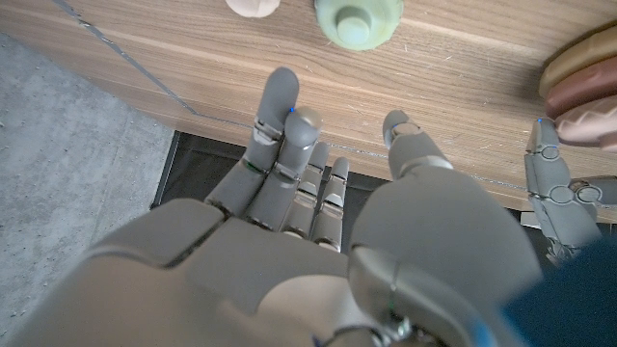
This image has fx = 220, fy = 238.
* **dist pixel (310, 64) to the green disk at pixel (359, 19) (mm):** 109
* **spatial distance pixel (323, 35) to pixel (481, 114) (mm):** 217
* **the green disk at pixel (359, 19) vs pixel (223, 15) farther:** pixel (223, 15)
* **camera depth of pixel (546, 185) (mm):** 181
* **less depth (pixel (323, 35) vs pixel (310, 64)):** pixel (323, 35)
